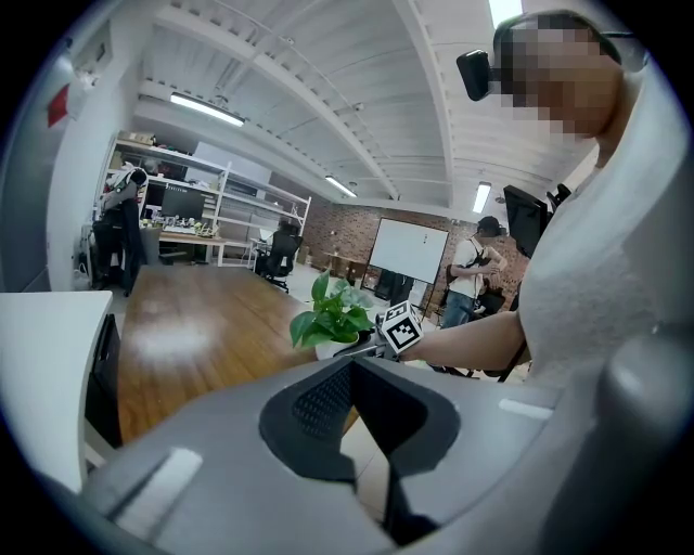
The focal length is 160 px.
Query: closer one? pixel (290, 188) / the plant
Result: the plant
Query: Report the depth value at pixel (390, 321).
Result: Roughly 1.0 ft.
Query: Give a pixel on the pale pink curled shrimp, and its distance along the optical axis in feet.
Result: This image doesn't seem to have a pale pink curled shrimp in it.
Query: Compute the depth of pixel (405, 208) in camera coordinates.
Result: Somewhere near 13.3 ft.
